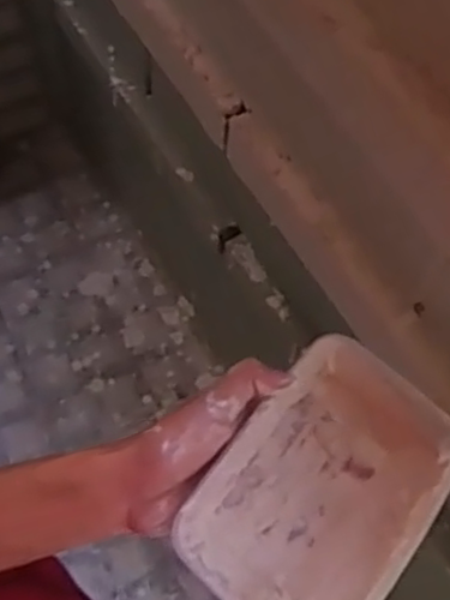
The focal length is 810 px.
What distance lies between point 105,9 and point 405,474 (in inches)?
45.16

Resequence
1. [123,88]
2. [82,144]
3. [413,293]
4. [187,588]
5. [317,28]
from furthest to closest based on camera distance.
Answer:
[82,144] → [187,588] → [123,88] → [413,293] → [317,28]

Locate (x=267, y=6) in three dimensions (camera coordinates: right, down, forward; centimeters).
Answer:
(3.9, -27.4, 74.3)

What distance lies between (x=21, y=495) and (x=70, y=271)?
1.352 meters

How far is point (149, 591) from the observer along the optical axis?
1.521 m

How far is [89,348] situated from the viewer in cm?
170.7

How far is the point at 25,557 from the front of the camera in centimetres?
47.3

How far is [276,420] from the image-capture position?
1.726ft

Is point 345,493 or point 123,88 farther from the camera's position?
point 123,88

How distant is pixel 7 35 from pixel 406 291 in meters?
1.131

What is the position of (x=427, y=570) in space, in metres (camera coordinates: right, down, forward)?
(0.369, 0.490, 1.501)

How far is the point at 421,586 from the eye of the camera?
151.2cm

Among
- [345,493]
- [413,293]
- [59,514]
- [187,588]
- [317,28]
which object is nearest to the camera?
[59,514]

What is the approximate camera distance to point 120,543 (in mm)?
1549

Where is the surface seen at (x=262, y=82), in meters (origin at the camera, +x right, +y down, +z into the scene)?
(0.046, -0.269, 0.986)

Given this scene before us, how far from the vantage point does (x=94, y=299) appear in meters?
1.765

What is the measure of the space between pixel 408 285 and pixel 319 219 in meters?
0.134

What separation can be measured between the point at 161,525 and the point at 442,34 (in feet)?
1.361

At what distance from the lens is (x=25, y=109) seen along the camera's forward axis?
5.939 ft

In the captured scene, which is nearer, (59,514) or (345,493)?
(59,514)

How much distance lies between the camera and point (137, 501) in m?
0.465

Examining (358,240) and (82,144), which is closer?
(358,240)

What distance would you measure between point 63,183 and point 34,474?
4.899 ft
